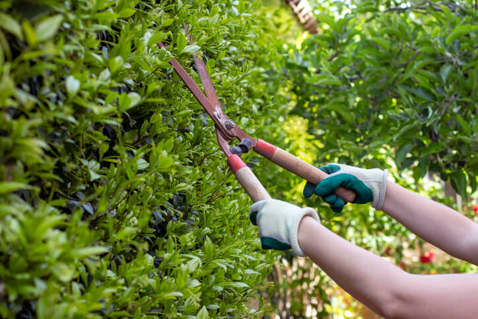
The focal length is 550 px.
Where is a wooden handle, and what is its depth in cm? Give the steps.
Position in the image: (299, 167)
Edges: (257, 144), (354, 197)
Span in the image = √((354 - 257)² + (197 - 144)²) = 111 px
True span ≈ 22.7 cm
Depth = focal length × true span / span in the image = 550 × 22.7 / 111 = 112.5 cm
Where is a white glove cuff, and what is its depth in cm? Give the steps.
Position in the image: (296, 229)
Edges: (293, 250), (308, 207)
Span in the image = √((308 - 293)² + (250 - 207)²) = 46 px
True span ≈ 7.5 cm
Depth = focal length × true span / span in the image = 550 × 7.5 / 46 = 89.7 cm
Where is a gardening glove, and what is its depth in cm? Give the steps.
Position in the image: (350, 181)
Edges: (304, 187), (386, 185)
Span in the image = √((386 - 304)² + (187 - 185)²) = 82 px
True span ≈ 16.8 cm
Depth = focal length × true span / span in the image = 550 × 16.8 / 82 = 112.7 cm
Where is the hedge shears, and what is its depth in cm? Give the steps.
Position in the image: (245, 139)
Edges: (158, 43), (348, 202)
Span in the image = √((348 - 158)² + (202 - 43)²) = 248 px
True span ≈ 49.0 cm
Depth = focal length × true span / span in the image = 550 × 49.0 / 248 = 108.7 cm
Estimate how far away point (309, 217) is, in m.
0.935
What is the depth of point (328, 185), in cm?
109.9
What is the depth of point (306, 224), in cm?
91.9
